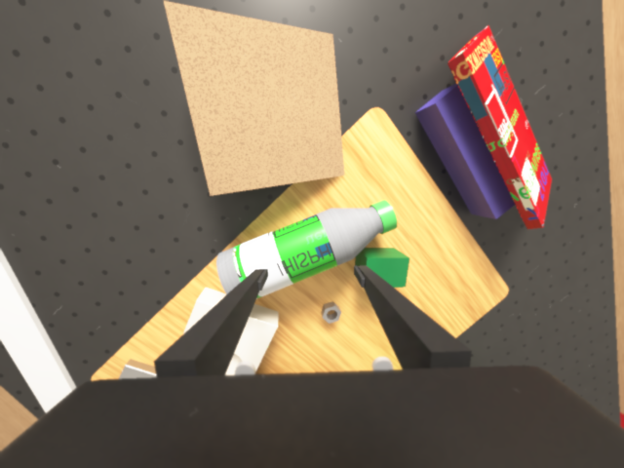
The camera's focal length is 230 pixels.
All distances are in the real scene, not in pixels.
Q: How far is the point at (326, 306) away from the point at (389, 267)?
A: About 8.3 centimeters
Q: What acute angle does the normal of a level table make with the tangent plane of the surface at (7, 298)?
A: About 90°
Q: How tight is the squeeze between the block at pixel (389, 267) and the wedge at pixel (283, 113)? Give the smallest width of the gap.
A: About 7.8 centimeters
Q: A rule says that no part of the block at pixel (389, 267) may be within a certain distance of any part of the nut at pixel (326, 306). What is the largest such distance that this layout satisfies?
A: About 3.9 centimeters
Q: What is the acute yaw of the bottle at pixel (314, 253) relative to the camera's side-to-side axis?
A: About 21°
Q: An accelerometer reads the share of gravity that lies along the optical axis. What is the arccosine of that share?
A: About 16°
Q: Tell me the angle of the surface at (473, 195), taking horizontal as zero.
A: About 90°
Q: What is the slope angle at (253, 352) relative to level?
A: About 0°
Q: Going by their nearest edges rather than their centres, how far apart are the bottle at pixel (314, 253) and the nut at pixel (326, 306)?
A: About 5.4 centimeters
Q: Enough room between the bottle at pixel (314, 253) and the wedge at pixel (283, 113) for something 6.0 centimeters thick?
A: No
